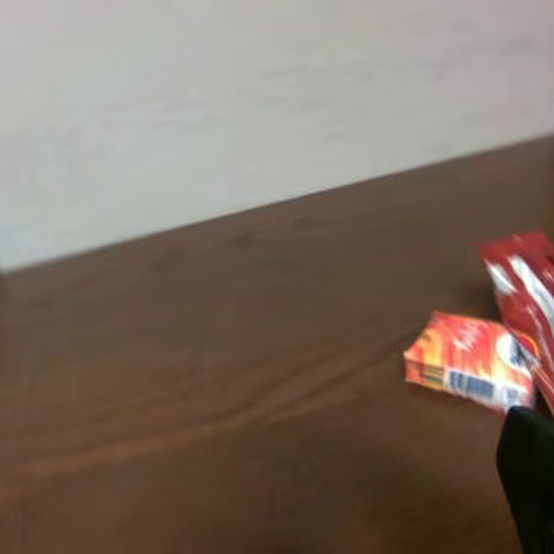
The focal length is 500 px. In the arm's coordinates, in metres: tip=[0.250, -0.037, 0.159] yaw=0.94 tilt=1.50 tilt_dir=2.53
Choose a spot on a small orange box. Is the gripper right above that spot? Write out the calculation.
Small orange box: at (468, 357)
Spot straight below the gripper: below the picture
Error right in the picture ≈ 0.107 m
Error up in the picture ≈ 0.175 m
Picture right, in the arm's axes = (cos(yaw), sin(yaw)) = (cos(0.94), sin(0.94)) = (0.590, 0.808)
Picture up, in the arm's axes = (-sin(yaw), cos(yaw)) = (-0.808, 0.590)
Move = error right × picture right + error up × picture up = 0.107 × (0.590, 0.808) + 0.175 × (-0.808, 0.590) = (-0.078, 0.190) m
New position = tip + move = (0.250, -0.037) + (-0.078, 0.190) = (0.172, 0.153) m
Distance to move = √((-0.078)² + 0.190²) = 0.205 m
Lined up (within 0.02 m)? 0.205 ≥ 0.02, so no
